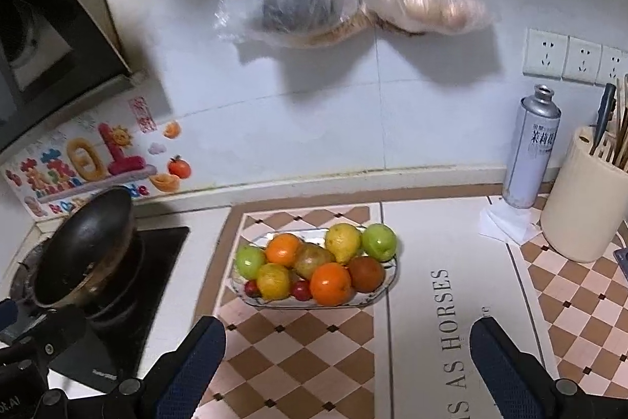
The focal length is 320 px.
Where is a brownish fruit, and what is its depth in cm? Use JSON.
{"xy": [367, 272], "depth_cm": 45.4}
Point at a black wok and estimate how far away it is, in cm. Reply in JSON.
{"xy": [82, 254], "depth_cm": 53.8}
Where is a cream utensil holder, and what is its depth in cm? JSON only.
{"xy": [588, 203], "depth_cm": 39.1}
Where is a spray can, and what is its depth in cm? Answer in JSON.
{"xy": [537, 122], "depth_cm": 43.9}
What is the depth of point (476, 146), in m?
0.582
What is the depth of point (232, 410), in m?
0.379
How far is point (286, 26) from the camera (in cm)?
32.6
